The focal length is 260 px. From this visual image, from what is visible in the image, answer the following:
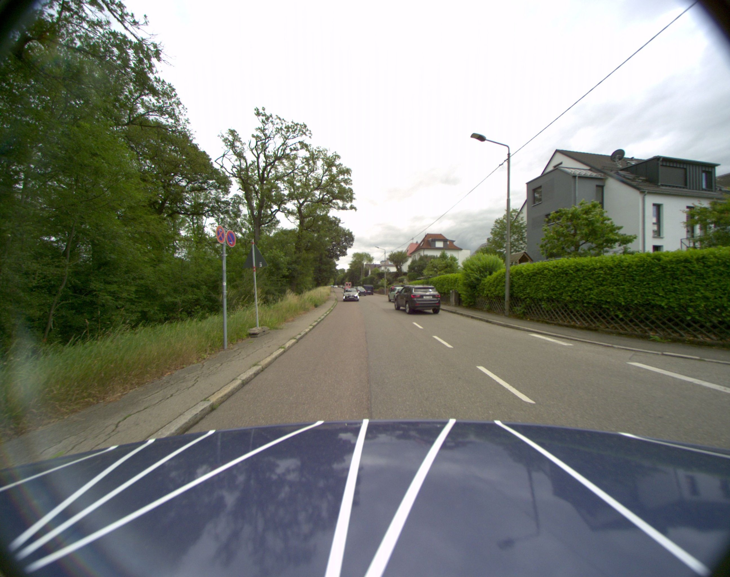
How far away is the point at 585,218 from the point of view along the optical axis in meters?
10.7

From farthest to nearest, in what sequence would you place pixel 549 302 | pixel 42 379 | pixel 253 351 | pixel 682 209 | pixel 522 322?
pixel 682 209 > pixel 522 322 > pixel 549 302 > pixel 253 351 > pixel 42 379

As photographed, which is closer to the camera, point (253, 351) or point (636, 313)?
point (253, 351)

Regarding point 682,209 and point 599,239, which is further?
point 682,209

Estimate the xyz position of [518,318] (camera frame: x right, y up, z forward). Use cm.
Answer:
(655, -117, 1106)

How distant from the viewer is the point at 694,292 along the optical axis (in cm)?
642

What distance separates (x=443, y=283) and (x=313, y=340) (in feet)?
48.6

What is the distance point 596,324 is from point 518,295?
3.19 meters

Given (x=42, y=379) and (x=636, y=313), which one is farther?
(x=636, y=313)

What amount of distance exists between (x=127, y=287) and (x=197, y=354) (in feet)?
42.1

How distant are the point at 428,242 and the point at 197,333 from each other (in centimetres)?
5535

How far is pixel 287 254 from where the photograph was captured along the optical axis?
926 inches

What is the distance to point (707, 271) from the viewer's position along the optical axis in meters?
6.31

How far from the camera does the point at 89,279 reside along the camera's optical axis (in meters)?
11.8

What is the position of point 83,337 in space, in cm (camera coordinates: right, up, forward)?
(-1222, -201, 1107)

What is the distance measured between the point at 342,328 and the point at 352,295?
17.2 meters

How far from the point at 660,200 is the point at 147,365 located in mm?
28200

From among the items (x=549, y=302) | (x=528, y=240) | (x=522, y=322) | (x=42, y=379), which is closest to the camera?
(x=42, y=379)

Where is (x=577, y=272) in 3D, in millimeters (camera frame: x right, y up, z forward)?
(7056, 641, 8566)

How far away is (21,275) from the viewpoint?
20.1ft

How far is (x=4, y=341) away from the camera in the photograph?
544 cm

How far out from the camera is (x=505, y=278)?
12240 mm

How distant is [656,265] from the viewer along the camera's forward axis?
22.9 ft
